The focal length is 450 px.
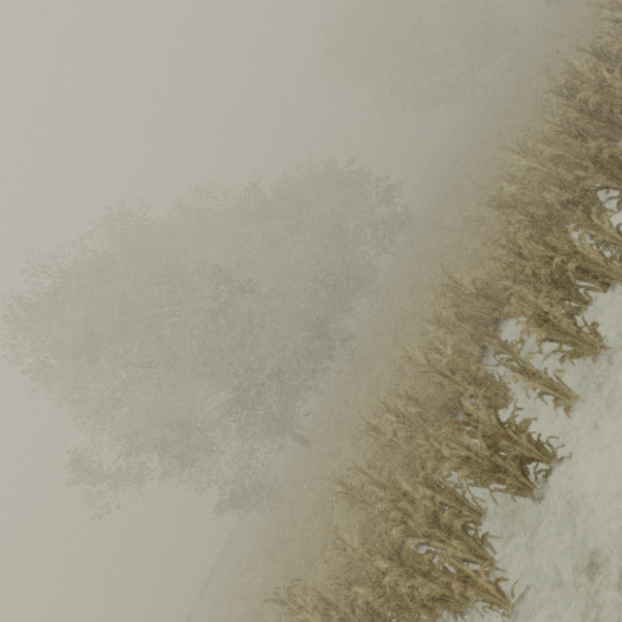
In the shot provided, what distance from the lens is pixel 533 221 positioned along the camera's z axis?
9.83 m

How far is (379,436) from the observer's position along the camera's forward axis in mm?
11153

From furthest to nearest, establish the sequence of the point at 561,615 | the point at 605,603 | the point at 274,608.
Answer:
the point at 274,608, the point at 561,615, the point at 605,603

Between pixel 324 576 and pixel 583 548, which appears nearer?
pixel 583 548

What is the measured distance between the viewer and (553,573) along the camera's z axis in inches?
261

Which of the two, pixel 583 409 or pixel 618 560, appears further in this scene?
pixel 583 409

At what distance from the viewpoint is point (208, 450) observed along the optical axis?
75.8 ft

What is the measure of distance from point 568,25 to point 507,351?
19665 millimetres

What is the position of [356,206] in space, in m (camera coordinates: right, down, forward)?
(3.45, -8.15, 33.39)

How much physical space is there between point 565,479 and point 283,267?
27.6 metres

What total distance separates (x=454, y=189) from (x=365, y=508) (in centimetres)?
2260

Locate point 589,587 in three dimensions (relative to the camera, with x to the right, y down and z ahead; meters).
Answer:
(3.37, 3.30, 6.05)

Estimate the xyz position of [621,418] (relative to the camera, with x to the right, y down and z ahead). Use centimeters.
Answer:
(440, 146, 679)

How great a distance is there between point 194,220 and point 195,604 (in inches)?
1044

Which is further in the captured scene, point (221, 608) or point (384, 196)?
point (384, 196)

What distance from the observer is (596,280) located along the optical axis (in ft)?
25.6

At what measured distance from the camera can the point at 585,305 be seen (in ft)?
26.8

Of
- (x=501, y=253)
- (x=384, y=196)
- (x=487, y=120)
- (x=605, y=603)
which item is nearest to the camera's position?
(x=605, y=603)

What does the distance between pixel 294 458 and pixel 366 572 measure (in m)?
20.7
